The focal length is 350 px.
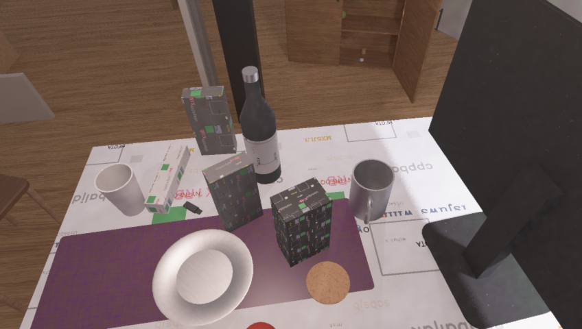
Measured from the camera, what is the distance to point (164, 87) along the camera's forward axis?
2627 millimetres

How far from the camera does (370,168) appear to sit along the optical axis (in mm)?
765

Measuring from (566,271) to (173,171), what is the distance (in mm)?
774

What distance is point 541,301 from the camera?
63.9 cm

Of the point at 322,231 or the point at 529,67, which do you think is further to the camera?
the point at 322,231

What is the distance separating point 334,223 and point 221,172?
0.284 m

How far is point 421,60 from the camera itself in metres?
2.145

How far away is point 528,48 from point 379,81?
6.979 feet

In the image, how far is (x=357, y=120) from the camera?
2.289m

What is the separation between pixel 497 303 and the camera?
0.640 m

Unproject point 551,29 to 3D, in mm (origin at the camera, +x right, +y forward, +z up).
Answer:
(330, 444, 171)

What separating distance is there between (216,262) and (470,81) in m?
0.597

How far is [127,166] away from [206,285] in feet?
1.026

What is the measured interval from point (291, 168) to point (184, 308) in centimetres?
39.9

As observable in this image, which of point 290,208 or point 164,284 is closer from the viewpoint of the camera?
point 290,208

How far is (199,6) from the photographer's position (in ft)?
6.810

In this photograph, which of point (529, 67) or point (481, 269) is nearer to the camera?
point (529, 67)

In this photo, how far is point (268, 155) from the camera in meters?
0.785

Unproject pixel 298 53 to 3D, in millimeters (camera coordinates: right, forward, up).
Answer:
(60, 2684, 855)

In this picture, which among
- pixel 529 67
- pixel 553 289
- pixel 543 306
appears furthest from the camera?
pixel 543 306

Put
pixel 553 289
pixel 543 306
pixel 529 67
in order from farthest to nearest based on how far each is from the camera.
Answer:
1. pixel 543 306
2. pixel 553 289
3. pixel 529 67

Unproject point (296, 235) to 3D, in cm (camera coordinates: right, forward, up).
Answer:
(1.1, 63.2, -12.8)

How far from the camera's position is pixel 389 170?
0.732 meters
